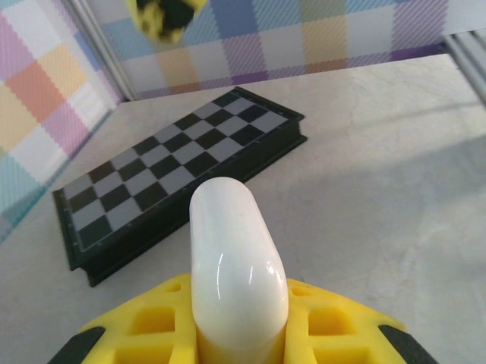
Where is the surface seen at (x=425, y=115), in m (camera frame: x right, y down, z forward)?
(0.268, -0.097, 0.423)

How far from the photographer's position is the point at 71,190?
0.447 m

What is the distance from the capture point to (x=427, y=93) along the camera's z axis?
1.501 ft

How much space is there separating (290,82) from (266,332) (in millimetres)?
595

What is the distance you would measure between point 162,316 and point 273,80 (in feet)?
1.990

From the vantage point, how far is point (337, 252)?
1.013ft

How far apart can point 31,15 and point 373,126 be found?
0.661m

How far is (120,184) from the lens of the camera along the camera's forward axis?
1.391ft

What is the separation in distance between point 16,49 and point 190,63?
0.343 m

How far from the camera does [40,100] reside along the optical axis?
22.79 inches

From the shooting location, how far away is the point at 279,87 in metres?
0.592

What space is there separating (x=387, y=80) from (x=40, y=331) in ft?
2.033

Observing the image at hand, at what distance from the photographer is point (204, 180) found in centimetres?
38.2

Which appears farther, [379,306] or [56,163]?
[56,163]

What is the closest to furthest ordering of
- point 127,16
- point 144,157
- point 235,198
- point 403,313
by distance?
point 235,198 < point 403,313 < point 144,157 < point 127,16

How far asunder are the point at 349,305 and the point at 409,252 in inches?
10.46

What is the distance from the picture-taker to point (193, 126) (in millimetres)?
486

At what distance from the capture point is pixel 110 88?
0.765 meters

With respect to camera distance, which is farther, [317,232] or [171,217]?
[171,217]

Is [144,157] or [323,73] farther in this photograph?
[323,73]

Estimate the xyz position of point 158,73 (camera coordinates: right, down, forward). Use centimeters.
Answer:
(-20.5, -28.0, 75.7)

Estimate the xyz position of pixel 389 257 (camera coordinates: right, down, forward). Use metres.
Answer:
(0.148, 0.073, 0.291)

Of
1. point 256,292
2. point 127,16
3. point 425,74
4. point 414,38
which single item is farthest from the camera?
point 127,16
